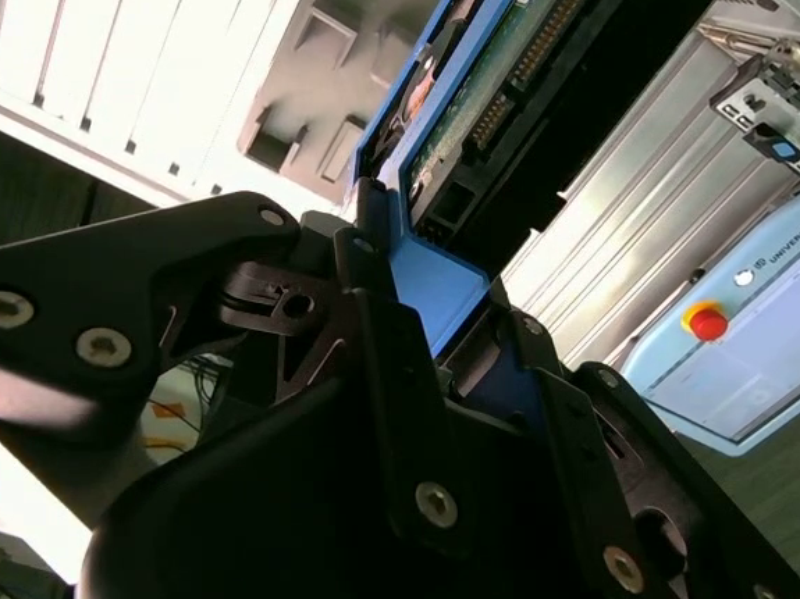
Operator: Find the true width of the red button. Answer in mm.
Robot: Somewhere near 36 mm.
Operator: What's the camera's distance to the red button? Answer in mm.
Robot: I'd say 488 mm.
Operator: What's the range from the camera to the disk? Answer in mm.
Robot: Somewhere near 131 mm.
